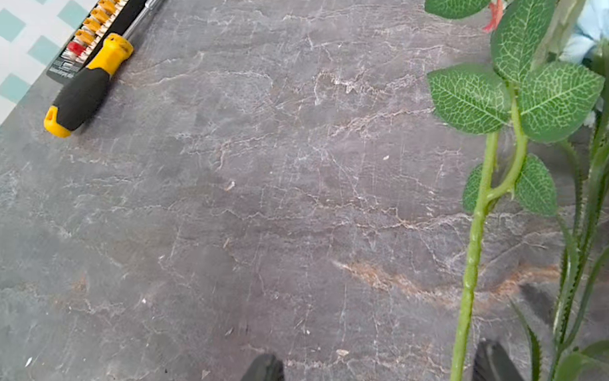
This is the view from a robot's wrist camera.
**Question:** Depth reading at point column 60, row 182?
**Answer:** 45.8 cm

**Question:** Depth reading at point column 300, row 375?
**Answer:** 25.2 cm

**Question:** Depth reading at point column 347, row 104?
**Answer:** 30.6 cm

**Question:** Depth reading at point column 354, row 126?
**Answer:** 29.5 cm

